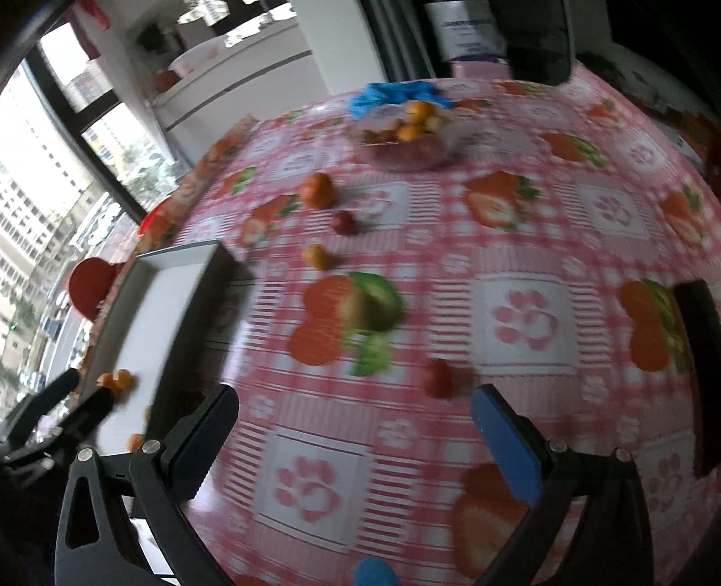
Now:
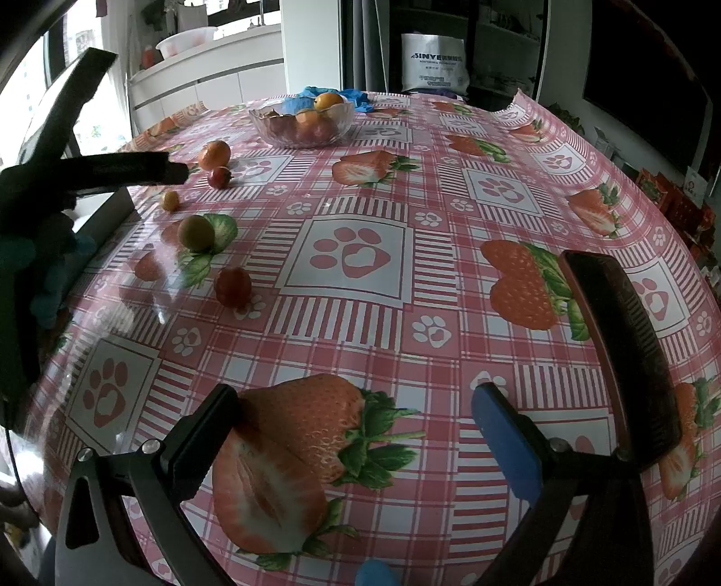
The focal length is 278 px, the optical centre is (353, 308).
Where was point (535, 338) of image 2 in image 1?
[659, 380]
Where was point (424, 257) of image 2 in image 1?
[581, 315]
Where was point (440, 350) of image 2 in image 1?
[601, 406]
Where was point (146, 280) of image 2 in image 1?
[310, 364]
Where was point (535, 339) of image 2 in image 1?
[659, 381]
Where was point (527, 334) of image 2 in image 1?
[654, 378]
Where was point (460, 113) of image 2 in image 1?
[532, 95]
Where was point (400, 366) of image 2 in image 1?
[578, 426]
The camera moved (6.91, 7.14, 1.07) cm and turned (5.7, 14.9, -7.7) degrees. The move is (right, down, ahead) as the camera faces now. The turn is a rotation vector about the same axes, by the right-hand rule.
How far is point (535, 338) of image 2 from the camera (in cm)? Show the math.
In image 1: (659, 380)
Lens distortion: too large to triangulate
Depth by eye ≈ 13.0 cm
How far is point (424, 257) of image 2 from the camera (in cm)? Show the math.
In image 1: (581, 315)
Lens distortion: too large to triangulate
Depth by eye ≈ 16.6 cm
